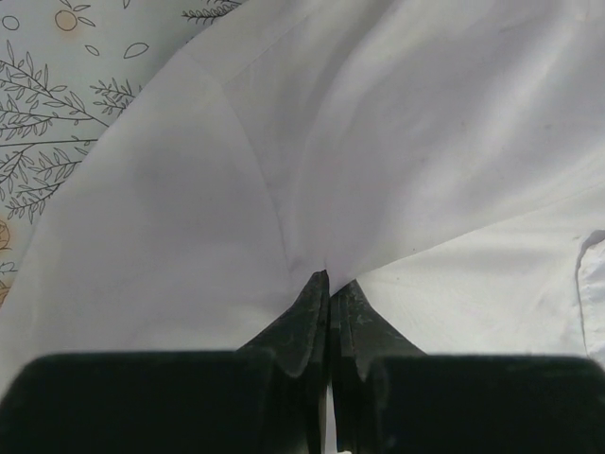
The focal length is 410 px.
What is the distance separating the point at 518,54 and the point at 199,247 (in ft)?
0.546

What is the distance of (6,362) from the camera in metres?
0.219

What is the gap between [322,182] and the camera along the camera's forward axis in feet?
0.583

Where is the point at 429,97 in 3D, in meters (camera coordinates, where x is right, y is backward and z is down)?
(0.055, -0.170, -0.055)

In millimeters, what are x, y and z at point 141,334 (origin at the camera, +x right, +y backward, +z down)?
(-78, -206, 53)

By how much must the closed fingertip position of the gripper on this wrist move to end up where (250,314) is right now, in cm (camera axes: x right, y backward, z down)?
(-3.7, -4.7, 2.1)

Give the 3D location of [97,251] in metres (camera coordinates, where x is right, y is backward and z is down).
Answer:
(-0.096, -0.202, 0.012)

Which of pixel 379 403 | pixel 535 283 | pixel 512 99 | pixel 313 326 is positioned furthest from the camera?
pixel 535 283

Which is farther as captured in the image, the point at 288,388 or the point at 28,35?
the point at 28,35

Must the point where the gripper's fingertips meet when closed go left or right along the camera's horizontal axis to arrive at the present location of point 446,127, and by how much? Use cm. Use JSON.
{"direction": "right", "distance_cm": 5.0}

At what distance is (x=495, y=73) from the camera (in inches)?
6.59

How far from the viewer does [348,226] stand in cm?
17.5

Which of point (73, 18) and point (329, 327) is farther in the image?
point (73, 18)

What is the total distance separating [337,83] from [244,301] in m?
0.107

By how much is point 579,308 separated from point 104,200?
0.238 meters

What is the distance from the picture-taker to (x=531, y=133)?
17.2 centimetres

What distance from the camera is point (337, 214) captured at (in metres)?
0.176

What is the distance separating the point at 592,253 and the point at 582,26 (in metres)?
0.105

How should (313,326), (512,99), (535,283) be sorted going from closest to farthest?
(313,326) → (512,99) → (535,283)

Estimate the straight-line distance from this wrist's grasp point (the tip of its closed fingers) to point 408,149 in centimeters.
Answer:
6.7

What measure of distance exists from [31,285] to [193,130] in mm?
112

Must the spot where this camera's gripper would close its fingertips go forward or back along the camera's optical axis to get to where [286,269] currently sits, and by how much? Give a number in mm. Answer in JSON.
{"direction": "forward", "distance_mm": 40}

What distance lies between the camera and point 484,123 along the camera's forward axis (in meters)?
0.170

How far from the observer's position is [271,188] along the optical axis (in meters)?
0.186

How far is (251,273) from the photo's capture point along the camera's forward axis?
7.63 inches

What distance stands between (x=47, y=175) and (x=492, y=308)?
22.1 cm

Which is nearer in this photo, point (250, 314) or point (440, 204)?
point (440, 204)
